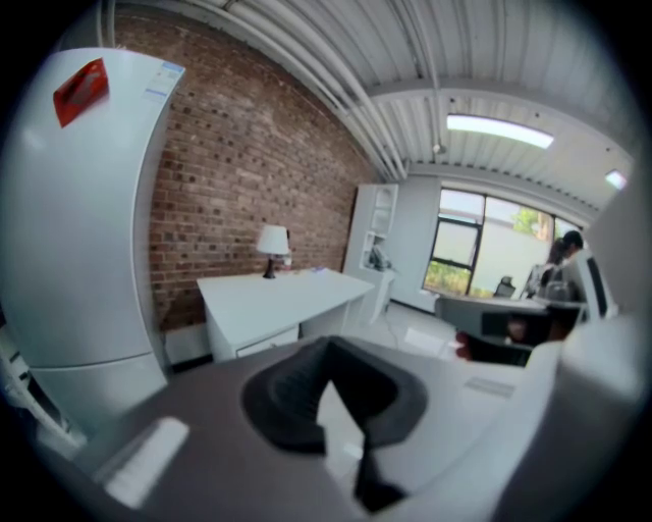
how much farther is the surface at (x=412, y=191) compared to the surface at (x=233, y=238)
In meters, please. -> 1.67
how much farther is the surface at (x=457, y=181) compared to the surface at (x=319, y=334)
In meters, please. -> 0.89
how much farther is the surface at (x=440, y=167) compared to the surface at (x=198, y=335)
In meters, please. -> 1.39
If I'm looking through this camera, how far away is the surface at (x=400, y=205), in meters? -> 2.78
